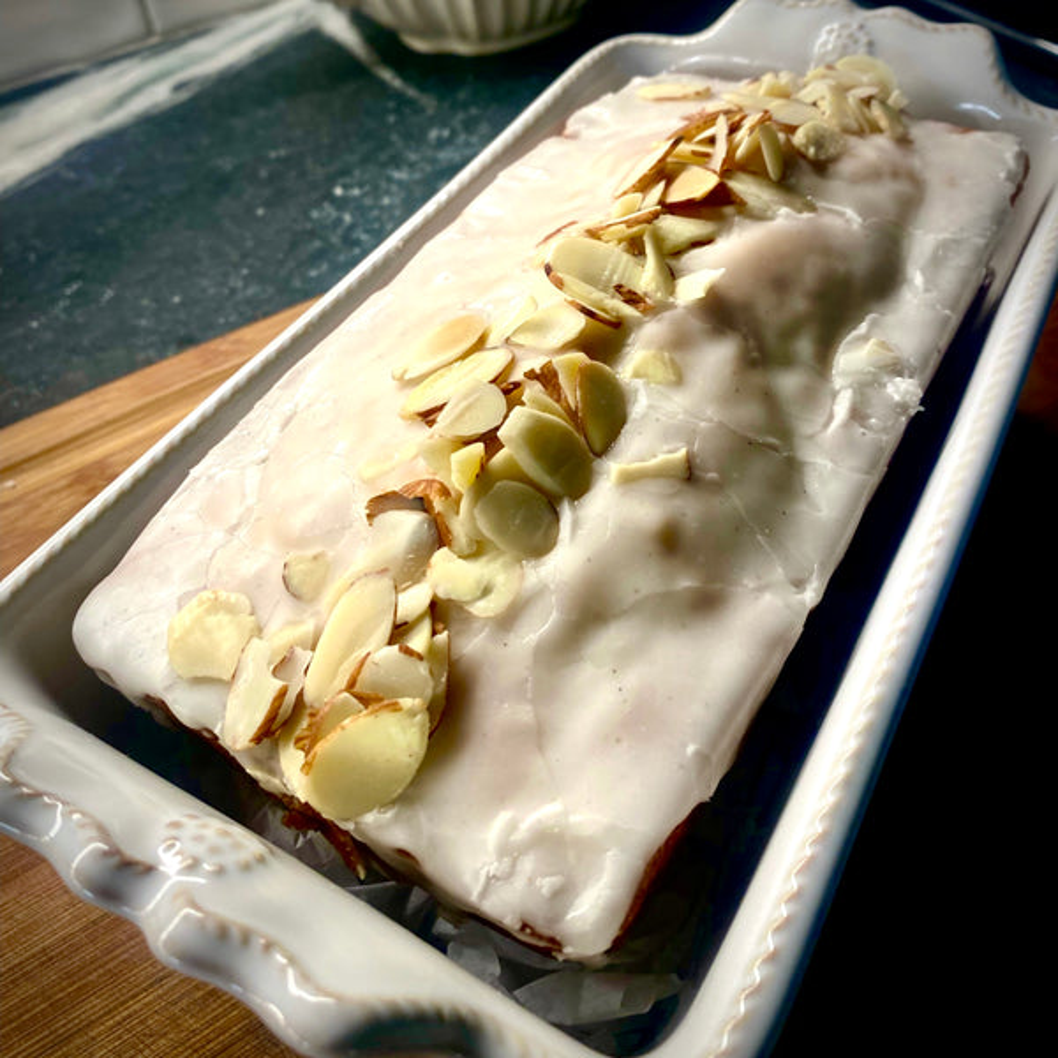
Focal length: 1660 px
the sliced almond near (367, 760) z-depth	230 mm.
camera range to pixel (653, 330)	272 mm.
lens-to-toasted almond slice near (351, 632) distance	242 mm.
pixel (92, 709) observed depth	274 mm.
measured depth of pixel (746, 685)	241 mm.
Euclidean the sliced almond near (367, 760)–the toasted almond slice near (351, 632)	21 mm.
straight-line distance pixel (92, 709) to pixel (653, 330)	112 mm.
